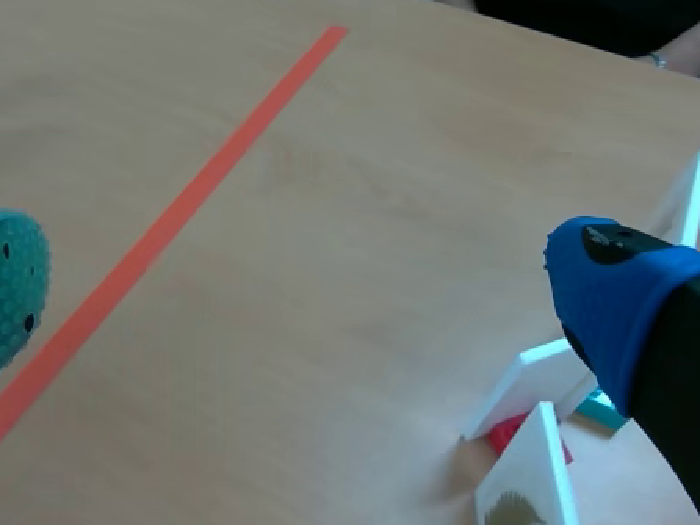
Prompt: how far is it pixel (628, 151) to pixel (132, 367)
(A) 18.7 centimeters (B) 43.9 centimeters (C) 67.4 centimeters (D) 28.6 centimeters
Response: B

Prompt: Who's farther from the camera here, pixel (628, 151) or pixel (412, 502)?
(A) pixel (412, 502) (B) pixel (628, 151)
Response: B

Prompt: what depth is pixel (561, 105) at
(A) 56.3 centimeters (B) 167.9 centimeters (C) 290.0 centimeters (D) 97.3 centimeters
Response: A

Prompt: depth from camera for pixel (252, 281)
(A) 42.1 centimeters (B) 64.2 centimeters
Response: A

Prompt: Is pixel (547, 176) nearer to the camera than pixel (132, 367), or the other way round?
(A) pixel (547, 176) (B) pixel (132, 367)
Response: B

